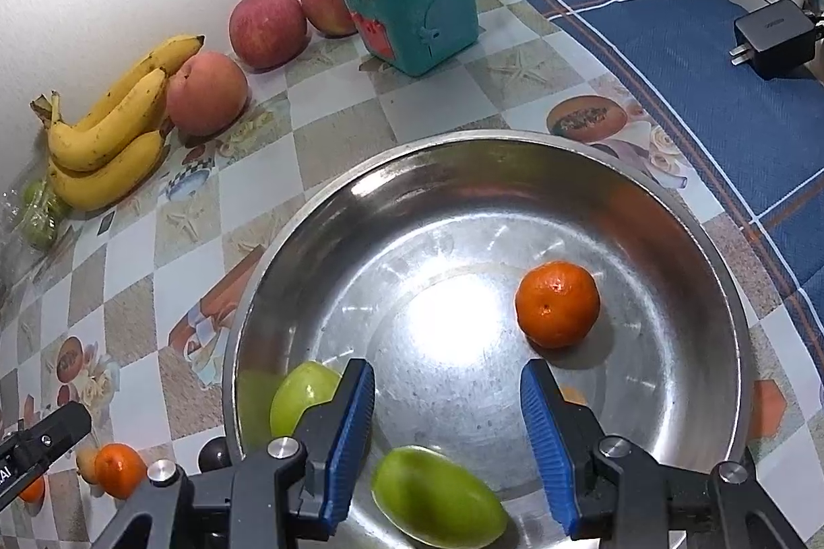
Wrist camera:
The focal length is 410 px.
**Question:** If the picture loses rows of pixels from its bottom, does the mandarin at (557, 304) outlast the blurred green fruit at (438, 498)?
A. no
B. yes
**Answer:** B

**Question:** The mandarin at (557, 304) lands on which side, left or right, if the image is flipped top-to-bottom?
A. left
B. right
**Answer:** B

